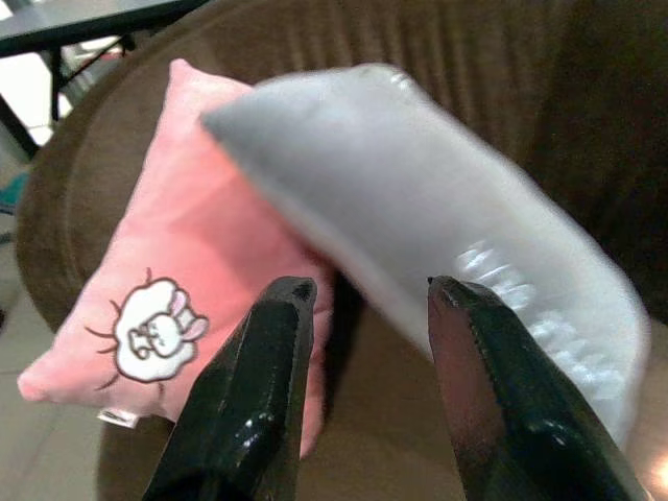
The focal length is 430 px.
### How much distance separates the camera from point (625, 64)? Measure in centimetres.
43.9 centimetres

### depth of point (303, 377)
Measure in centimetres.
7.5 centimetres

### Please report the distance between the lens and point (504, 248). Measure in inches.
11.4 inches

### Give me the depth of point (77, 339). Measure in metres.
0.343 metres

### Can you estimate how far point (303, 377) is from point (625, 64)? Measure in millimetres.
521 millimetres

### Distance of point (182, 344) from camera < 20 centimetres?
Nope

